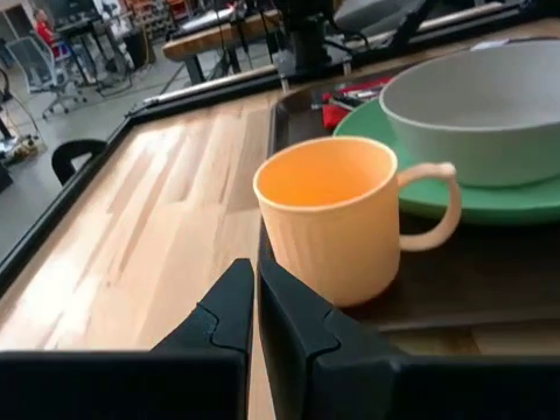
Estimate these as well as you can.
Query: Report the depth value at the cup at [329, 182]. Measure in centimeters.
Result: 27.2 cm.
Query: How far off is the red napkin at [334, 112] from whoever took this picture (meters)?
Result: 0.495 m.
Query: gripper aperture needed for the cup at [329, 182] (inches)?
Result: 4.6 in.
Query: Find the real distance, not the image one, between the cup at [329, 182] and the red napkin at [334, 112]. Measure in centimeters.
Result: 25.8 cm.
